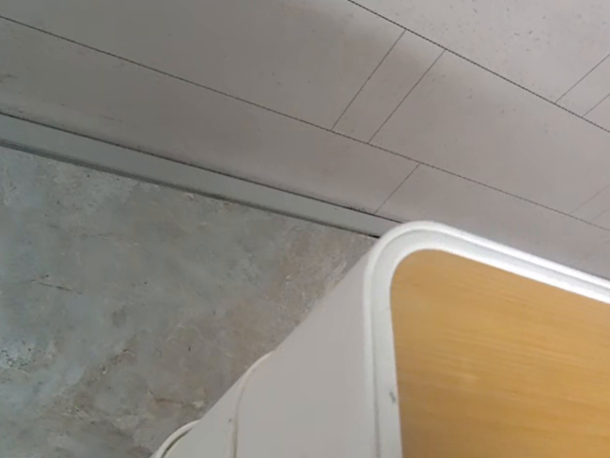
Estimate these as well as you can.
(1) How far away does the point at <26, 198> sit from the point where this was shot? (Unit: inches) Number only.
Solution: 19.8
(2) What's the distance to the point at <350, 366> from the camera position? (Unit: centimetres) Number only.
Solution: 10.6
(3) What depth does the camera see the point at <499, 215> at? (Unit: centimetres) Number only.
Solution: 67.2
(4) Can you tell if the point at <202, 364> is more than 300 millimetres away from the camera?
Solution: Yes
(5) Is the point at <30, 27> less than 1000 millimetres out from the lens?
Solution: Yes
